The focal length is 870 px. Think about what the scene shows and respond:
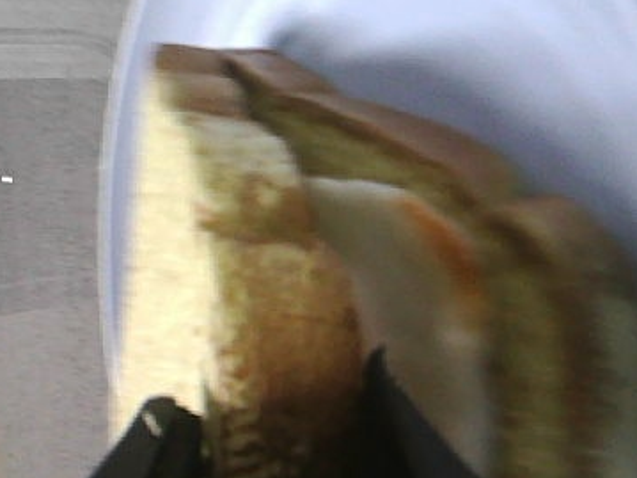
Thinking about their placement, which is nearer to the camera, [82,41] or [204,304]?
[204,304]

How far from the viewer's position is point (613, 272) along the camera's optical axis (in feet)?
0.454

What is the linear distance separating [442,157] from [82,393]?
31.1 centimetres

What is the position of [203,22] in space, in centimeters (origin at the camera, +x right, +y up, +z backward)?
(-3.1, 5.9, -23.4)

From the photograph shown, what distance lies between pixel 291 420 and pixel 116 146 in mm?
182

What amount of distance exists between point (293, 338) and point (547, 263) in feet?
0.170

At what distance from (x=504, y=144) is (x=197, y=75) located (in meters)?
0.060

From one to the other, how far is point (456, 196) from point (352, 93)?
0.073 m

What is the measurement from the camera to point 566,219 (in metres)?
0.142

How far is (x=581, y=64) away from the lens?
15.1 cm

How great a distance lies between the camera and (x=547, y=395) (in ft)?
0.441

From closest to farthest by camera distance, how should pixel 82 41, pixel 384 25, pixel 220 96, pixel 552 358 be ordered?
pixel 552 358 → pixel 220 96 → pixel 384 25 → pixel 82 41

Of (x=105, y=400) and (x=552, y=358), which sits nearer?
(x=552, y=358)

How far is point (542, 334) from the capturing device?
0.440 ft

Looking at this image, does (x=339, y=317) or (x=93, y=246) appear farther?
(x=93, y=246)

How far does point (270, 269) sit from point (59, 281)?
1.197ft

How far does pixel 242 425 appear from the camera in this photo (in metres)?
0.098

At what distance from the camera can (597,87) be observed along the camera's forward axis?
14.9 centimetres

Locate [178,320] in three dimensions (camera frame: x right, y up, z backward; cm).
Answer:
(-2.2, -1.3, -13.6)

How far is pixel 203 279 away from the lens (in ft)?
0.337

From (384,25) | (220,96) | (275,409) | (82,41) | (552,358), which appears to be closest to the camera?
(275,409)

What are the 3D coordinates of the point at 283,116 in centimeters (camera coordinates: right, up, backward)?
(-0.7, 2.4, -16.8)

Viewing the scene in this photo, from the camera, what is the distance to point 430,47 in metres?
0.186
